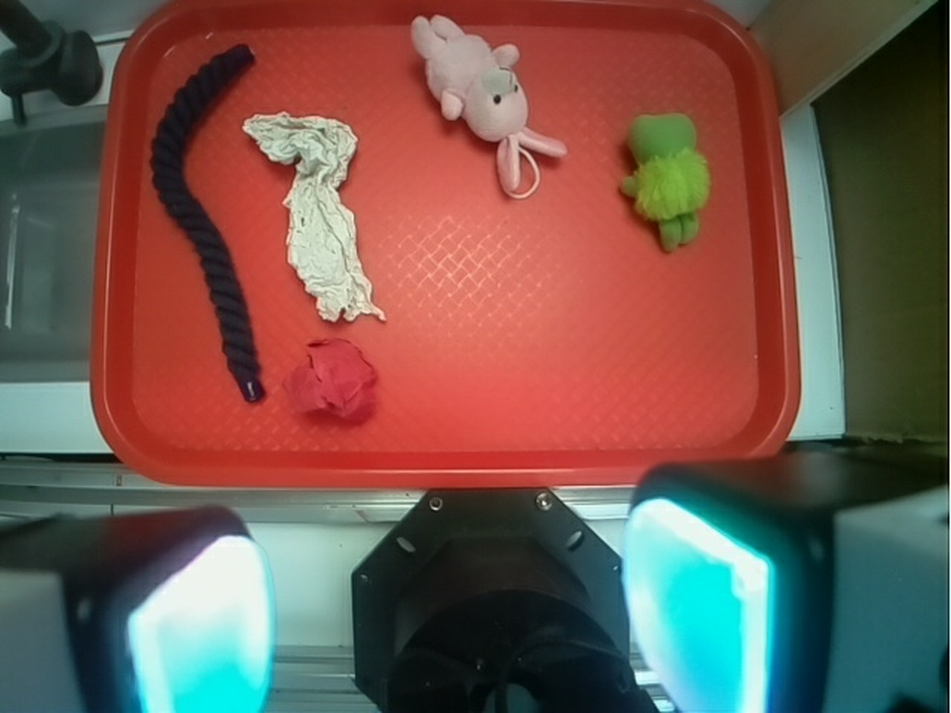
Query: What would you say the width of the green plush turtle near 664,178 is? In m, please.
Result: 0.047
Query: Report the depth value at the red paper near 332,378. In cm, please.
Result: 23.7
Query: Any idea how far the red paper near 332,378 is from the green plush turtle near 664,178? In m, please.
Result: 0.204
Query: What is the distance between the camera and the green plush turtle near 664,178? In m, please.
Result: 0.259
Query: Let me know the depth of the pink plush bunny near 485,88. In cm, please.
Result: 25.6
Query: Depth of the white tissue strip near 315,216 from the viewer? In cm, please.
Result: 26.8
